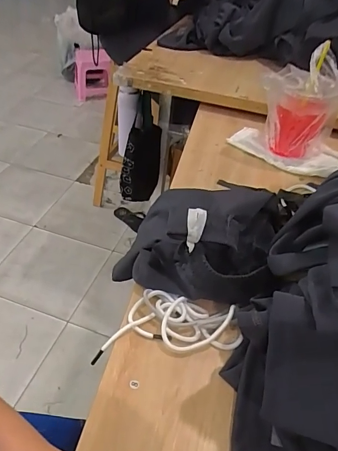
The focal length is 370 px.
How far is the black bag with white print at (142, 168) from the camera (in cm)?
126.7
